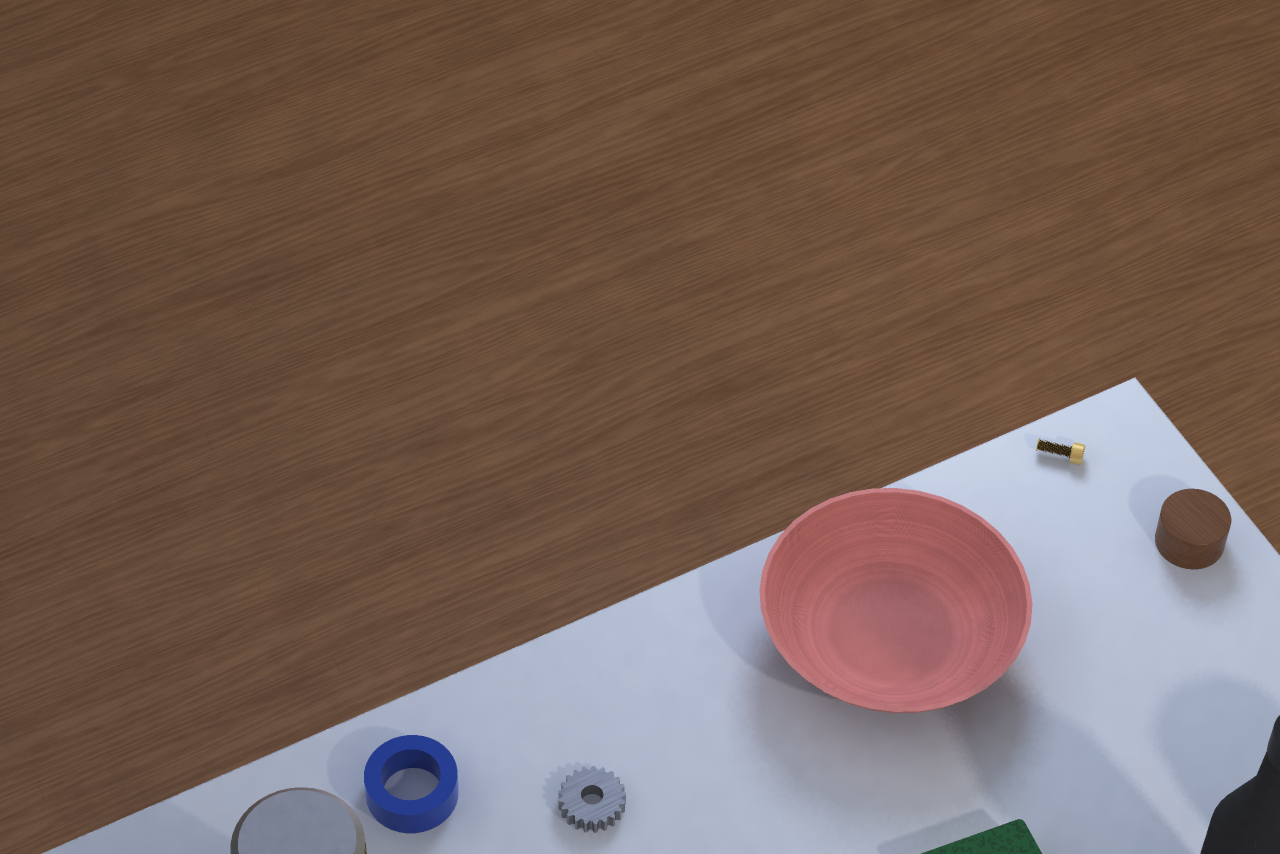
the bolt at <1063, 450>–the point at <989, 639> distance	0.15 m
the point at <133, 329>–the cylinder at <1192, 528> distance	1.18 m
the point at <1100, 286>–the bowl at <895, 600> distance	1.01 m
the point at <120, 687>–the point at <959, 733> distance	0.94 m
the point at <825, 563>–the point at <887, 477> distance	0.83 m
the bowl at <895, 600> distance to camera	1.77 m
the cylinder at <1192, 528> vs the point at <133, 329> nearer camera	The cylinder at <1192, 528>
